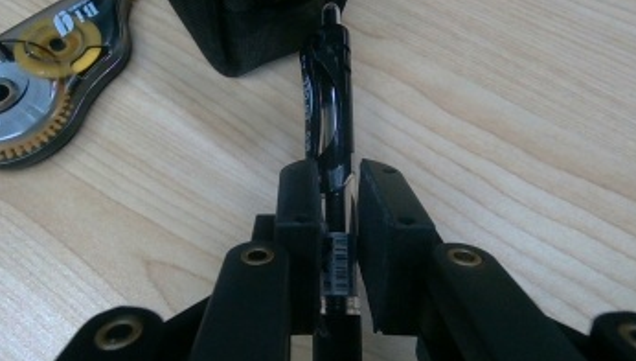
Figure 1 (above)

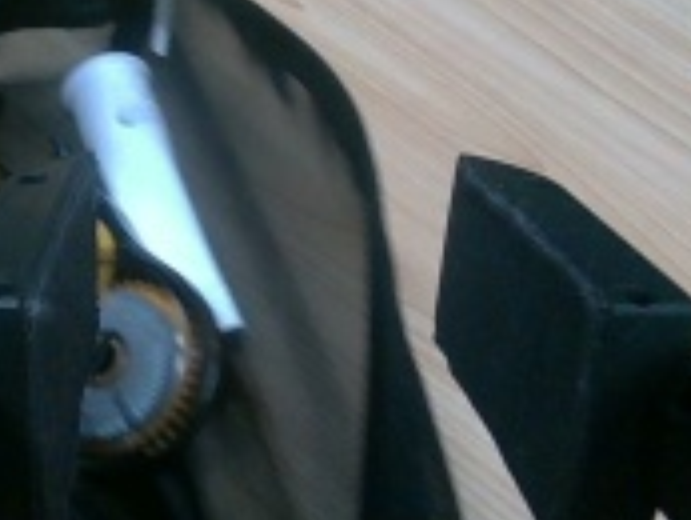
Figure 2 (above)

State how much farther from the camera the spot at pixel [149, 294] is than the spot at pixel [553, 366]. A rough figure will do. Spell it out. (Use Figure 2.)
eleven centimetres

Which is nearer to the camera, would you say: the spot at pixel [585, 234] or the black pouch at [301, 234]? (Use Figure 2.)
the spot at pixel [585, 234]

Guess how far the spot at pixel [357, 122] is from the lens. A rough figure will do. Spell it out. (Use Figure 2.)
seventeen centimetres

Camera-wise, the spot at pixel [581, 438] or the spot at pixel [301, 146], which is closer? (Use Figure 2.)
the spot at pixel [581, 438]

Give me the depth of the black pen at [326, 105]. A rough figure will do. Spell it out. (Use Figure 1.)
eleven centimetres

